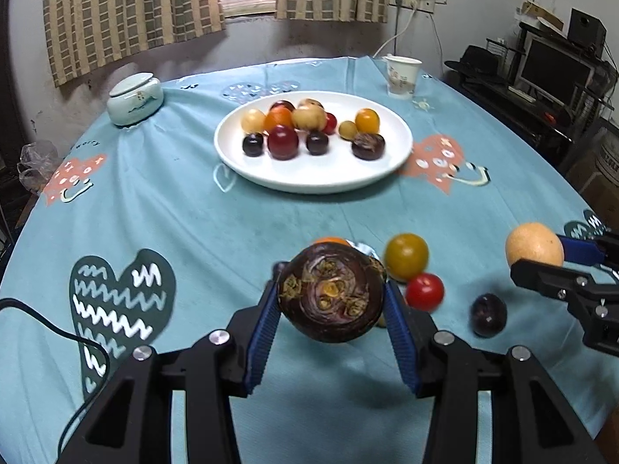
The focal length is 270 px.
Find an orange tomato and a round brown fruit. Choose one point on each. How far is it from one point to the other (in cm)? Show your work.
Orange tomato: pixel (278, 116), depth ≈ 32.5 cm
Round brown fruit: pixel (331, 286), depth ≈ 10.4 cm
Offset in the image plane ≈ 17.1 cm
Depth offset = 32.5 − 10.4 = 22.1 cm
Straight-line distance = √(offset in the image plane² + depth offset²) = √(17.1² + 22.1²) = 27.9 cm
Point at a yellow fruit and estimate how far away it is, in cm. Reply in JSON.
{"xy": [531, 241], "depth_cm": 13.3}
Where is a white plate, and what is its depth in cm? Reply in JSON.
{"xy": [312, 168], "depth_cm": 31.2}
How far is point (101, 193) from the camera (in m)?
0.274
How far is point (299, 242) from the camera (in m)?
0.243
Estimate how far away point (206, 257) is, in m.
0.224
